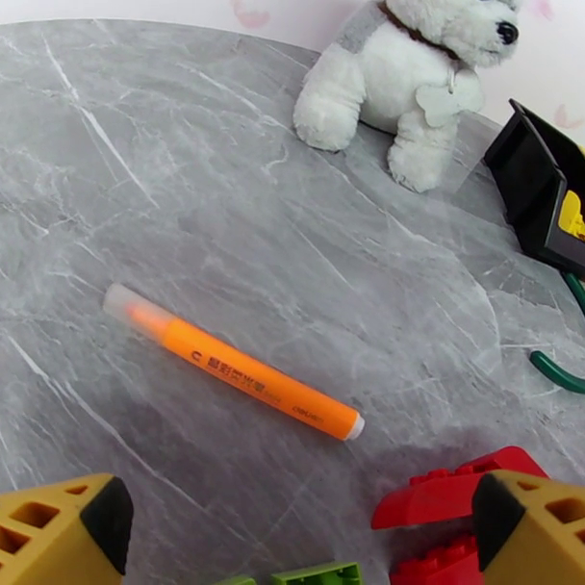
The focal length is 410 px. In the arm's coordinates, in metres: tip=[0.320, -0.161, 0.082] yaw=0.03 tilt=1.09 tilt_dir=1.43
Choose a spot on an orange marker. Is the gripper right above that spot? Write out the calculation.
Orange marker: at (239, 367)
Spot straight below the gripper: (250, 514)
Error right in the picture: about -0.011 m
Error up in the picture: about 0.063 m
Picture right, in the arm's axes = (cos(yaw), sin(yaw)) = (cos(0.03), sin(0.03)) = (1.000, 0.030)
Picture up, in the arm's axes = (-sin(yaw), cos(yaw)) = (-0.030, 1.000)
Move = error right * picture right + error up * picture up = -0.011 * (1.000, 0.030) + 0.063 * (-0.030, 1.000) = (-0.013, 0.063) m
Goal = tip + move = (0.320, -0.161) + (-0.013, 0.063) = (0.307, -0.098) m
Length of the move = sqrt((-0.013)^2 + 0.063^2) = 0.064 m
Lined up (within 0.02 m)? 0.064 >= 0.02, so no
